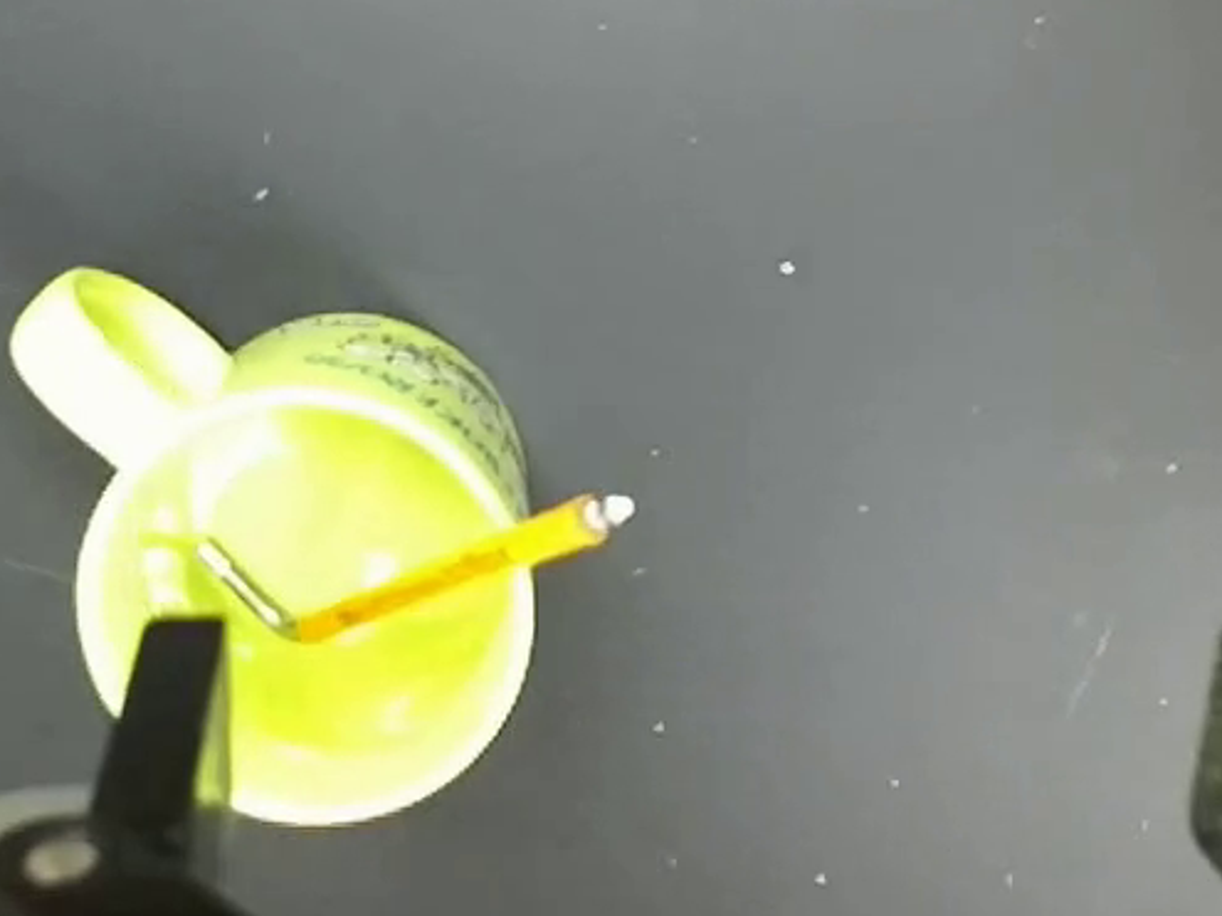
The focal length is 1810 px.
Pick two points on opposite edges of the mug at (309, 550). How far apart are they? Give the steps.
True size ≈ 12.2 cm
Endpoints: (25, 311), (507, 716)
Size in the image = √((507 − 25)² + (716 − 311)²) = 630 px
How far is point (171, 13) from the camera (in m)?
0.408
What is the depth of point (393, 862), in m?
0.454
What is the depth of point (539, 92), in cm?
40.7
